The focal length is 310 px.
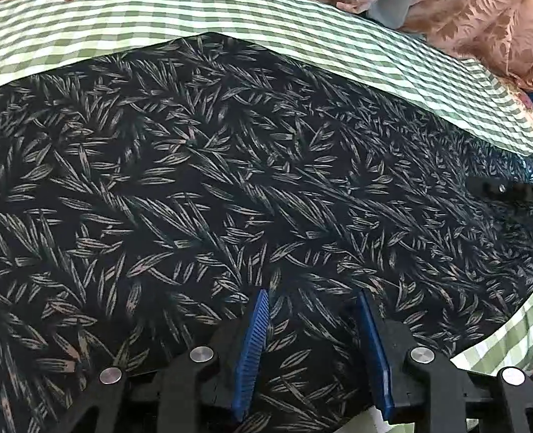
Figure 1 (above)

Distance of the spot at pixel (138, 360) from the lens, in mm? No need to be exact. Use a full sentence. From the lens, the spot at pixel (138, 360) is about 83 millimetres away.
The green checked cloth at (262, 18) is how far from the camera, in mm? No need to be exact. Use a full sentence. The scene depth at the green checked cloth at (262, 18) is 308 millimetres.
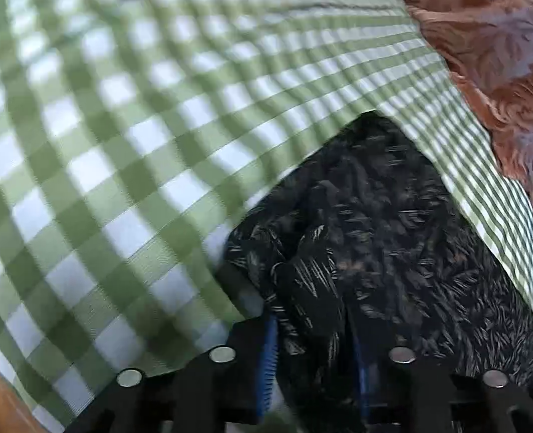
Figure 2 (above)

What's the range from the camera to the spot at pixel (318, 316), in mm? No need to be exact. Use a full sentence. The depth of the spot at pixel (318, 316) is 104 millimetres.
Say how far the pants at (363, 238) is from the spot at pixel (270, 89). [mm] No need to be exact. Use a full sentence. Between the pants at (363, 238) and the spot at pixel (270, 89), the distance is 108 millimetres.
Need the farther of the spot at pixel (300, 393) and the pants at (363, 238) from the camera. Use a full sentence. Ranking the spot at pixel (300, 393) and the pants at (363, 238) by depth, the farther comes out as the pants at (363, 238).
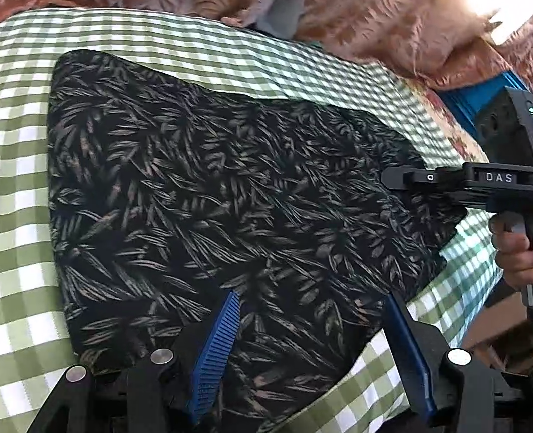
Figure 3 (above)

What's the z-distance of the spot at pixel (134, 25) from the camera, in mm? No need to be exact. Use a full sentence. From where the picture was taken, the spot at pixel (134, 25) is about 323 millimetres away.
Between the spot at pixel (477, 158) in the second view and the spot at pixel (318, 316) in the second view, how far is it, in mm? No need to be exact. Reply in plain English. Straight-line distance, the spot at pixel (318, 316) in the second view to the spot at pixel (477, 158) in the second view: 331 millimetres.
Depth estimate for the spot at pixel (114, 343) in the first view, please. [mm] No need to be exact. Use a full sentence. The range from the camera to the spot at pixel (114, 343) in the first view is 83 millimetres.
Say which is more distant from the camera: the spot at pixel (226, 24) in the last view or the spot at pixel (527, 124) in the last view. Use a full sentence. Comparing how far the spot at pixel (226, 24) in the last view and the spot at pixel (527, 124) in the last view are from the camera, the farther is the spot at pixel (226, 24) in the last view.
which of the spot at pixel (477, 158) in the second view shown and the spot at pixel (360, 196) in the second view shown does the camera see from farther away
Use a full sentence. When the spot at pixel (477, 158) in the second view shown and the spot at pixel (360, 196) in the second view shown are compared by camera distance, the farther is the spot at pixel (477, 158) in the second view shown.
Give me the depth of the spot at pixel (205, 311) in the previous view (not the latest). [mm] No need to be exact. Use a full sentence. The spot at pixel (205, 311) in the previous view (not the latest) is at a depth of 118 millimetres.
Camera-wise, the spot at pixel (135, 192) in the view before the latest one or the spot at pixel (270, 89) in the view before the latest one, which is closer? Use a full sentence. Comparing how far the spot at pixel (135, 192) in the view before the latest one and the spot at pixel (270, 89) in the view before the latest one are from the camera, the nearer is the spot at pixel (135, 192) in the view before the latest one.
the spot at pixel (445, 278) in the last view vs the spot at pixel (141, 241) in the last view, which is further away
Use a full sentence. When the spot at pixel (445, 278) in the last view and the spot at pixel (141, 241) in the last view are compared by camera distance, the farther is the spot at pixel (445, 278) in the last view.
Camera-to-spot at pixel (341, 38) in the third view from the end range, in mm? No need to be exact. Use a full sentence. Seen from the camera, the spot at pixel (341, 38) in the third view from the end lies at a depth of 355 millimetres.
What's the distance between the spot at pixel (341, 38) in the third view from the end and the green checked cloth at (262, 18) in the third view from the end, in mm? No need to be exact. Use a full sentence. Measured point to point, the spot at pixel (341, 38) in the third view from the end and the green checked cloth at (262, 18) in the third view from the end are 114 millimetres apart.
